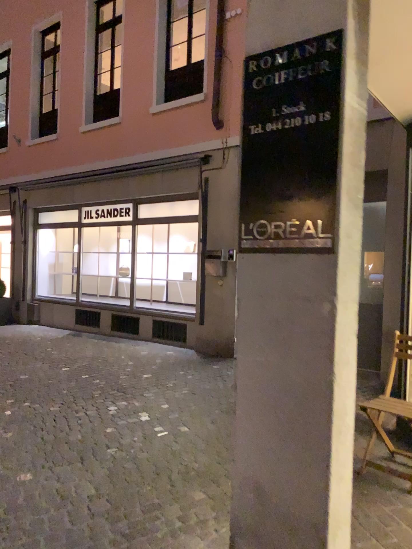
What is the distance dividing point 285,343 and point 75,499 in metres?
1.87

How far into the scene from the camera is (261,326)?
4.86ft

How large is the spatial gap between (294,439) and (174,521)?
4.27ft

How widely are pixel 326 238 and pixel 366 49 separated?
40.0 inches

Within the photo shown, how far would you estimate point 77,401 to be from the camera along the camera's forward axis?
175 inches

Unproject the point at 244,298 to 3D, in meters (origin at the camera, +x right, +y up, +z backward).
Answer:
(0.13, -0.10, -1.51)

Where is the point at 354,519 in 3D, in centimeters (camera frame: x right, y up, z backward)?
(74, -125, -227)

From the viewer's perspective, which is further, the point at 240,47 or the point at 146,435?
the point at 146,435

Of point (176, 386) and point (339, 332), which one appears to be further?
point (176, 386)

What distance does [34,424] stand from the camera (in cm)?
380

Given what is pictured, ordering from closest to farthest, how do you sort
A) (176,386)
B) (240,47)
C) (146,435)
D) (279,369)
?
(279,369) → (240,47) → (146,435) → (176,386)

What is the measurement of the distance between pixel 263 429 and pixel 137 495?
5.03 ft

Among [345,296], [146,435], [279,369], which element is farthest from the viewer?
[146,435]

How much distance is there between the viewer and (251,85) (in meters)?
1.53

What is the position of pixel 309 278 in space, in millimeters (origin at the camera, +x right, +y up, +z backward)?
(317, -31, -1384)

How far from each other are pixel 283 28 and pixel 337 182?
547mm

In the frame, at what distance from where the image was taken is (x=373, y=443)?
311 cm

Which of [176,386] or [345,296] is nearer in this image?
[345,296]

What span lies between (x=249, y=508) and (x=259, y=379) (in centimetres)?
43

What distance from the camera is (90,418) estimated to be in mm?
3957

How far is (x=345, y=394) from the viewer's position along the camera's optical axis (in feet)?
4.51

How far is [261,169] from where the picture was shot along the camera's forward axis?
1.48 metres

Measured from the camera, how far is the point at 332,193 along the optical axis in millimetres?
1334
